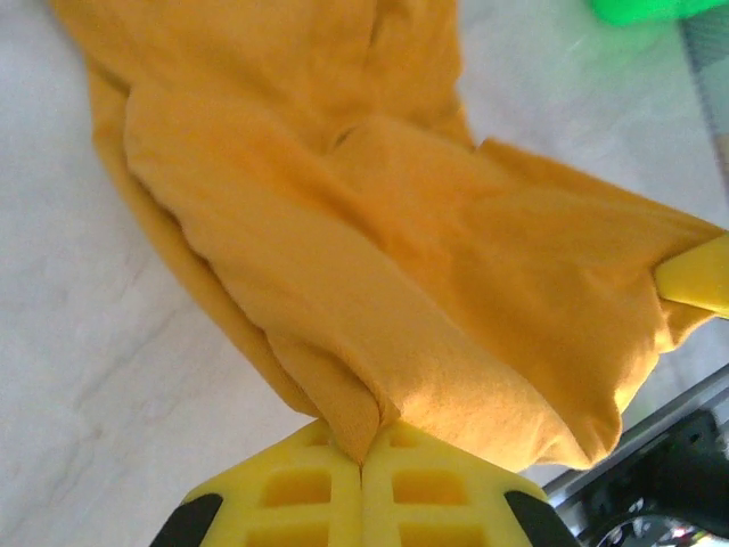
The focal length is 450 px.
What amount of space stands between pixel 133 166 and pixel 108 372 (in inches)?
4.12

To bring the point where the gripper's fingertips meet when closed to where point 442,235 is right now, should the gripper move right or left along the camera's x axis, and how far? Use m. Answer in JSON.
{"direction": "right", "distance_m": 0.050}

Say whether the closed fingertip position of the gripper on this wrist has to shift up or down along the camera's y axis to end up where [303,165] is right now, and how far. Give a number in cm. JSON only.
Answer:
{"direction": "up", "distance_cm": 9.3}

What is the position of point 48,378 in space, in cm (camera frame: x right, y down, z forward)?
(-15.1, 5.1, 21.6)

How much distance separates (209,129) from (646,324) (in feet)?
0.751

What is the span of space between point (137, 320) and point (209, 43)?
0.523 ft

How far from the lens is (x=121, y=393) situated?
22.8cm

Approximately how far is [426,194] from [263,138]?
0.325 ft

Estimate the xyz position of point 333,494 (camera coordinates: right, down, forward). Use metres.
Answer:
(-0.004, 0.031, 0.064)

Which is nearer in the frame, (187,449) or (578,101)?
(187,449)

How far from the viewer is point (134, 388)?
0.760ft

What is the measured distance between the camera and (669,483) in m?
0.366

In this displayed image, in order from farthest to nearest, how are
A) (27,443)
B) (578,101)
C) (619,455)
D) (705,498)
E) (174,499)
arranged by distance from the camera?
(578,101), (619,455), (705,498), (174,499), (27,443)

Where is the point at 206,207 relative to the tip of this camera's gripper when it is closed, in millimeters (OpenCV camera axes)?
(-66, -64, 100)

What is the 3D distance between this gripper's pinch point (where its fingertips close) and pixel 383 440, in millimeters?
14

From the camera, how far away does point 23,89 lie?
0.745 ft

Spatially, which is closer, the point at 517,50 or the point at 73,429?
the point at 73,429

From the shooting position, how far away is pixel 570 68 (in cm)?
43.1

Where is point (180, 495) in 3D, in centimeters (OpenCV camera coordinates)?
(-9.4, 11.6, 23.4)

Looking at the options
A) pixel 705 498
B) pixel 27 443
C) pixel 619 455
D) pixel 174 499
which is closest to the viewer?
pixel 27 443

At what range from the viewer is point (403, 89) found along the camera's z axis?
1.045 ft

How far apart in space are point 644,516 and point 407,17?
43.3cm

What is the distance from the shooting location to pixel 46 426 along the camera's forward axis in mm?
213

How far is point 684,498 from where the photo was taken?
1.163 feet

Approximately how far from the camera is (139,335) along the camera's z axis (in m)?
0.236

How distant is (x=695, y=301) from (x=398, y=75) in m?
0.230
